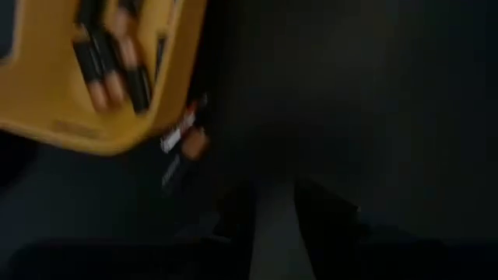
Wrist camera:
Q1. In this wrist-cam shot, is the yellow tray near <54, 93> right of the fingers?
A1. no

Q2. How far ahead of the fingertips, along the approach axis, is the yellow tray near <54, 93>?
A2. Close to 6 centimetres.

